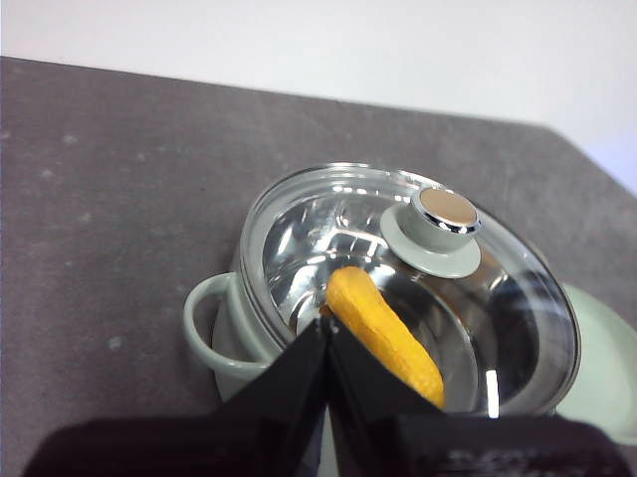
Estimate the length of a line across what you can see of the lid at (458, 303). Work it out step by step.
True span: about 23.5 cm
Edges: (246, 220), (579, 350)
Apparent span = sqrt((579 - 246)^2 + (350 - 220)^2) = 357 px
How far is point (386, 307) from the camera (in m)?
0.354
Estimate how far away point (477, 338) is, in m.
0.380
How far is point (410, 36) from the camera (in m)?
0.806
